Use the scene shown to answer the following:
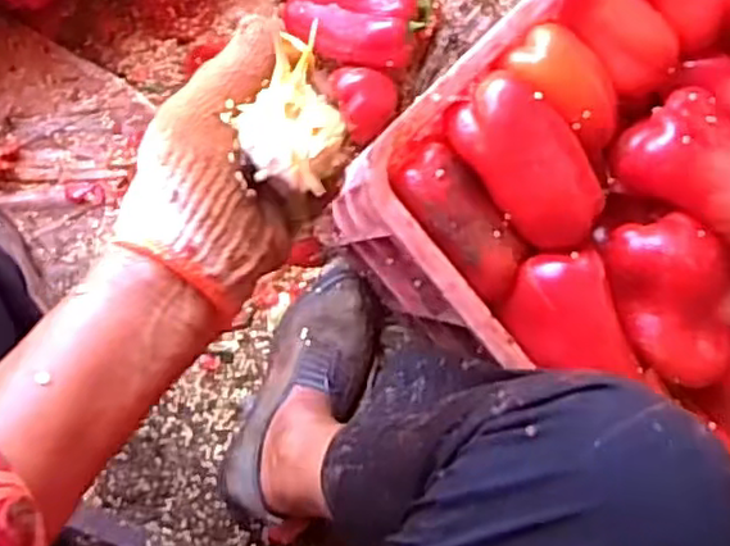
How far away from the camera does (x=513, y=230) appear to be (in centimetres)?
58.6

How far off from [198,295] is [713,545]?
0.26 m

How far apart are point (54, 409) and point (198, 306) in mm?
74

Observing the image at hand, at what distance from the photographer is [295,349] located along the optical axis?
77.4cm

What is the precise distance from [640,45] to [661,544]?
34.8 cm

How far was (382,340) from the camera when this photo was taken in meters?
0.84

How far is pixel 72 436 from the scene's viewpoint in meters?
0.33

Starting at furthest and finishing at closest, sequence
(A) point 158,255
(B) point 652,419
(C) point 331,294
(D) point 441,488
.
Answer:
(C) point 331,294
(D) point 441,488
(B) point 652,419
(A) point 158,255

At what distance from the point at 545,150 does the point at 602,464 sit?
0.745ft

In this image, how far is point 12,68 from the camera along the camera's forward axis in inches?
30.68

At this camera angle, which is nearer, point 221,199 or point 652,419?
point 221,199

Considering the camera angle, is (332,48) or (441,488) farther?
(332,48)

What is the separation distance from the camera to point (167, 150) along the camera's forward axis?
1.161 feet

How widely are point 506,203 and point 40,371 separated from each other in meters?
0.34

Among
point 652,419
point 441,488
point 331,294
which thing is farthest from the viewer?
point 331,294

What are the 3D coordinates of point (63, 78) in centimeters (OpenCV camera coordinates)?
(-30.8, -19.8, 79.7)

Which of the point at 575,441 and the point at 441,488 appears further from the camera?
the point at 441,488

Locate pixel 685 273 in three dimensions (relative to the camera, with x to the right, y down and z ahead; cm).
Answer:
(20.4, -0.3, 58.2)

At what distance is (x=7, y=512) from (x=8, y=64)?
59.4 cm

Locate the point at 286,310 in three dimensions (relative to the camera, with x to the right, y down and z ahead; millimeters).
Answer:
(-79, 35, 804)

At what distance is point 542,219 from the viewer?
1.887ft

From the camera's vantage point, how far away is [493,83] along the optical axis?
552 mm

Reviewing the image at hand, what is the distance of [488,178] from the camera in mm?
567
